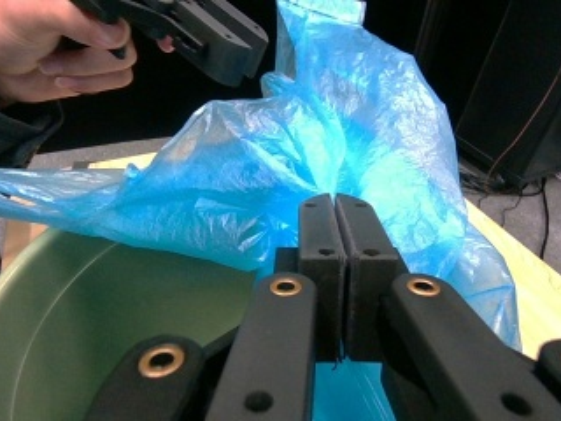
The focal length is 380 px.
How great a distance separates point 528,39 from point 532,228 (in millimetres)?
698

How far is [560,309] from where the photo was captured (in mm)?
416

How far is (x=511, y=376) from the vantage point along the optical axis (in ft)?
0.159

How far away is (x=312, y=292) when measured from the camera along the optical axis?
69 millimetres

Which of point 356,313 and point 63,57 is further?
point 63,57

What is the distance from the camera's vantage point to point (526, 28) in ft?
4.026

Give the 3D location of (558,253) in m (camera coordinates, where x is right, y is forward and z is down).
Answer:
(1.025, 1.358, 0.158)

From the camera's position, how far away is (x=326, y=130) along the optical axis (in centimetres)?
14.5

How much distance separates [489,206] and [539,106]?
1.397 feet

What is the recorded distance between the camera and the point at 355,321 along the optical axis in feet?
0.259

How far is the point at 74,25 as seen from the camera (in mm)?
197

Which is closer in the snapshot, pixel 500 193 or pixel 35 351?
pixel 35 351

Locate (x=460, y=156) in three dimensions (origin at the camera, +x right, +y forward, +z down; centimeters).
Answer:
(78.8, 163.8, -23.5)

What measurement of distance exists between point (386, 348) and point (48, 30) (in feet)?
0.758

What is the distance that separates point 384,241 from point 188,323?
8.67 inches

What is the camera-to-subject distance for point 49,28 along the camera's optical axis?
0.670ft

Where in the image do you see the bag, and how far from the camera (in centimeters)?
(291, 167), 13.6 centimeters
